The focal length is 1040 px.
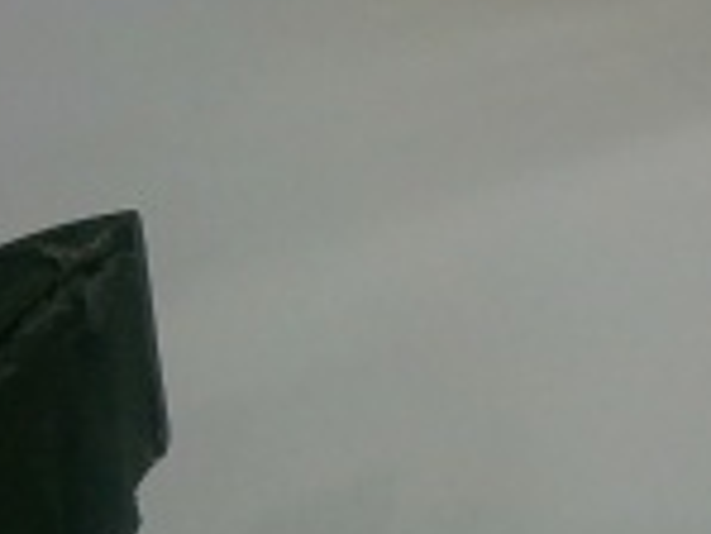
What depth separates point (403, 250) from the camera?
242 millimetres

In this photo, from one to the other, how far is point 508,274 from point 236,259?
6.2 centimetres

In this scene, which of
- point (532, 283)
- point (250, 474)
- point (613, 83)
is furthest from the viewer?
point (613, 83)

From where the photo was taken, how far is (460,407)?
209mm

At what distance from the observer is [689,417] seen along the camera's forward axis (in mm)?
200

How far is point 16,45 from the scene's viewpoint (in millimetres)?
315

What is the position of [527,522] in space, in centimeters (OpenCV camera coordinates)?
(3.2, 4.7, 18.9)

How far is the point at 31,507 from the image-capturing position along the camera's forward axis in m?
0.076

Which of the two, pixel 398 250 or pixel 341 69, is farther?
pixel 341 69

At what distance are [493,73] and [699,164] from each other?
0.066 meters

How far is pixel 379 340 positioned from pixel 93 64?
0.438ft

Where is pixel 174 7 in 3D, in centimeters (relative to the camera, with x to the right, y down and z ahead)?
(-5.2, -7.8, 32.3)

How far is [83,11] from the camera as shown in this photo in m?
0.325

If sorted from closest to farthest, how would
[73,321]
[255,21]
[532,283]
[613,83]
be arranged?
[73,321] < [532,283] < [613,83] < [255,21]

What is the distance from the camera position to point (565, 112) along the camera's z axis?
10.71 inches

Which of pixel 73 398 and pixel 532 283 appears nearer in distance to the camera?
pixel 73 398

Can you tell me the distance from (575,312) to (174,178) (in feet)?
0.347

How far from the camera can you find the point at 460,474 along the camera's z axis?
0.649 feet

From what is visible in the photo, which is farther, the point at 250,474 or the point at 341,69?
the point at 341,69

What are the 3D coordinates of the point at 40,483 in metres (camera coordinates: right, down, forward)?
(-0.021, 0.015, 0.077)

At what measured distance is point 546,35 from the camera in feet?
0.978

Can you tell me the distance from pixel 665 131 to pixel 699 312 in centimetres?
6.4

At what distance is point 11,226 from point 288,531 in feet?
0.359
